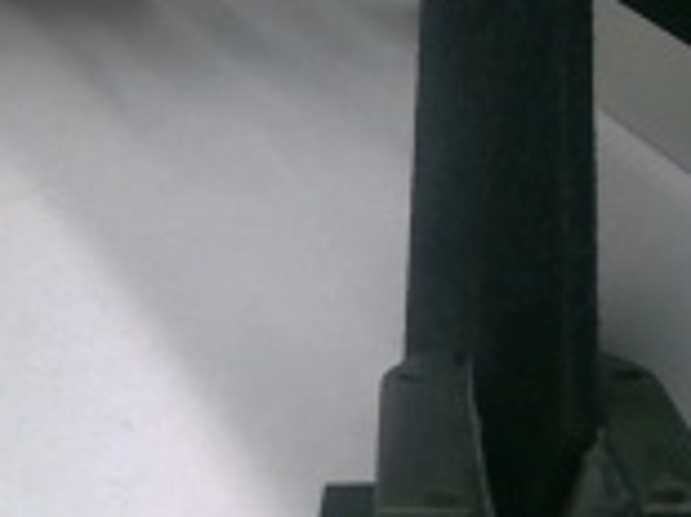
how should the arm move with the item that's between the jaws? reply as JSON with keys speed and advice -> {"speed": "slow", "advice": "keep it aligned with the fingers and avoid twisting it"}
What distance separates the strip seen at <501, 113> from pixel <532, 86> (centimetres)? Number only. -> 0.4
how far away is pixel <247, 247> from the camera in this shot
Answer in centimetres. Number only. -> 17.9
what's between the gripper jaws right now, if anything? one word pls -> Strip
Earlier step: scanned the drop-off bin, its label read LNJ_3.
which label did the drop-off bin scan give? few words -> Bin label LNJ_3
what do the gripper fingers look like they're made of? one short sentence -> They look like dark grey plastic.
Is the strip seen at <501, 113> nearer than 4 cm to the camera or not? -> Nope
